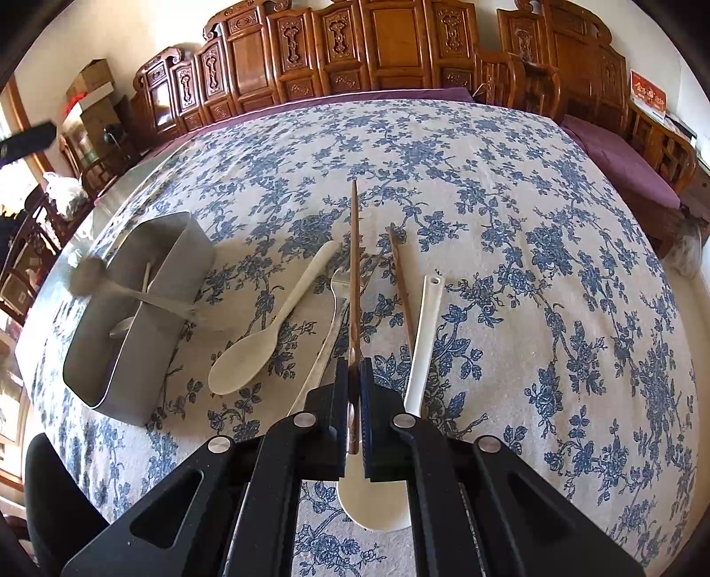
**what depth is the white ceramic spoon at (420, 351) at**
Somewhere near 17.2 centimeters.

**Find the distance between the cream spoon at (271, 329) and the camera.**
19.7 centimeters, roughly.

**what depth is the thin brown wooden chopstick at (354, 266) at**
Approximately 16.6 centimeters.

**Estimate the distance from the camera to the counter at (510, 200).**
Roughly 24.6 centimeters from the viewpoint.

